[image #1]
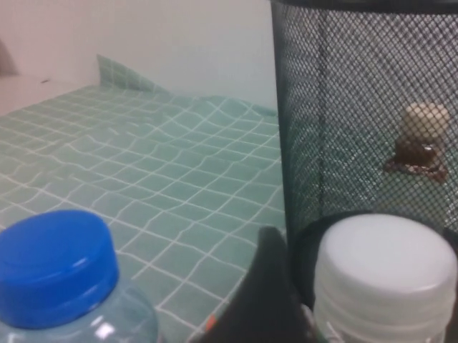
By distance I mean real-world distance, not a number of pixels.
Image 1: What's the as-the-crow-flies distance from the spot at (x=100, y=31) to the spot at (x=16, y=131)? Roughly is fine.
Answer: approx. 273 mm
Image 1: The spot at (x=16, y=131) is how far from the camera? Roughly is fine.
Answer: approx. 764 mm
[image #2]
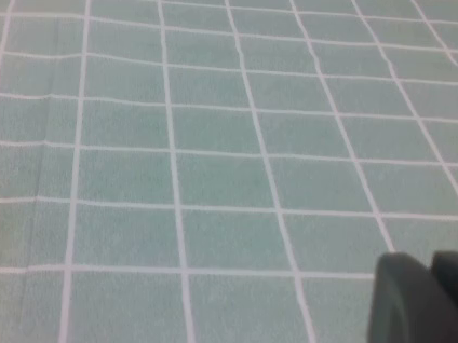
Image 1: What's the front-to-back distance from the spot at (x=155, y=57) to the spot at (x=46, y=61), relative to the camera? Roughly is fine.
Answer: approx. 146 mm
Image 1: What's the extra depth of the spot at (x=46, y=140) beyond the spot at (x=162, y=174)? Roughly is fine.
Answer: approx. 116 mm
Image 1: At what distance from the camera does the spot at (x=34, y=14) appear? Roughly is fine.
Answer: approx. 949 mm
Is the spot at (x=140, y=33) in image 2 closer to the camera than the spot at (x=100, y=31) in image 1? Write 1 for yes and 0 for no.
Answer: 1
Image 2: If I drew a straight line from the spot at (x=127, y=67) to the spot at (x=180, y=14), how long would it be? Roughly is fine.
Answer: approx. 94 mm
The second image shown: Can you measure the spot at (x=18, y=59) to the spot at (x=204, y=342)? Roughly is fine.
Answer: approx. 242 mm
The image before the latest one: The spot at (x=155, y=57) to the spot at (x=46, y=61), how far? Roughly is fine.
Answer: approx. 310 mm
